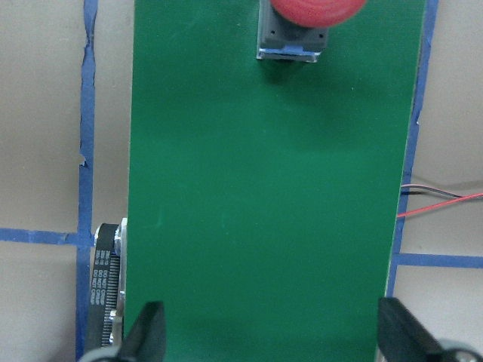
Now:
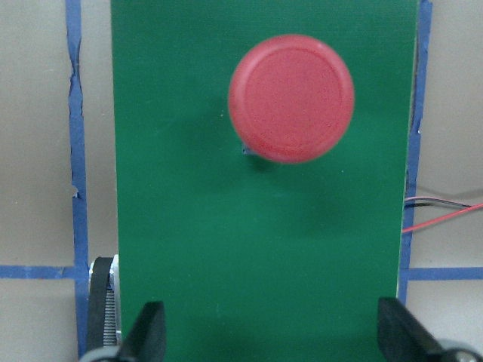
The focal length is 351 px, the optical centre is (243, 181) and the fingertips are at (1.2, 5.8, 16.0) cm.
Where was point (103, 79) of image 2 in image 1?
[116, 52]
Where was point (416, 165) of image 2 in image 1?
[413, 154]
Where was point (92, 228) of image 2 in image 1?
[97, 197]
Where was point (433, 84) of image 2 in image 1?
[434, 78]
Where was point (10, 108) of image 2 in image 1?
[24, 75]
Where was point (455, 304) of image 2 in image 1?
[441, 290]
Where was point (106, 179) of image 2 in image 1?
[113, 149]
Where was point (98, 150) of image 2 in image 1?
[108, 120]
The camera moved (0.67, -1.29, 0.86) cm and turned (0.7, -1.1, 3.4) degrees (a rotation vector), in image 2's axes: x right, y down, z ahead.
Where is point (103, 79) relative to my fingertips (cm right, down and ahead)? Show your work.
Match in image 1: (116, 52)
Lens distortion: small
Without the rotation = (116, 52) rotated by (-0.7, 1.1, -3.4) degrees = (117, 65)
Parallax in x = 117 - 103 = 14 px
Pixels from centre = 117 - 243 = -126 px
Depth = (focal length * move right - pixels from centre * move ahead) / parallax = (351 * 0.67 - (-126) * 0.86) / 14 = (235.17 - (-108.36)) / 14 = 343.53 / 14 = 24.5 cm
Right of the camera = (x - centre x) * depth / focal length = (103 - 243) * 24.5 / 351 = -9.8 cm
Down from the camera = (y - centre y) * depth / focal length = (79 - 181) * 24.5 / 351 = -7.1 cm
Offset = (right, down, depth) - fingertips = (-9.8, -7.1, 24.5) - (1.2, 5.8, 16.0) = (-11.0, -12.9, 8.5) cm
Between the fingers? no
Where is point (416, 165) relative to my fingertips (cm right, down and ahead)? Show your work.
Match in image 1: (413, 154)
Lens distortion: small
Without the rotation = (413, 154) rotated by (-0.7, 1.1, -3.4) degrees = (419, 148)
Parallax in y = 148 - 165 = -17 px
Pixels from centre = 148 - 181 = -33 px
Depth = (focal length * move down - pixels from centre * move ahead) / parallax = (351 * (-1.29) - (-33) * 0.86) / (-17) = (-452.79 - (-28.38)) / (-17) = -424.41 / (-17) = 25.0 cm
Right of the camera = (x - centre x) * depth / focal length = (416 - 243) * 25.0 / 351 = 12.3 cm
Down from the camera = (y - centre y) * depth / focal length = (165 - 181) * 25.0 / 351 = -1.1 cm
Offset = (right, down, depth) - fingertips = (12.3, -1.1, 25.0) - (1.2, 5.8, 16.0) = (11.1, -6.9, 9.0) cm
Between the fingers? no
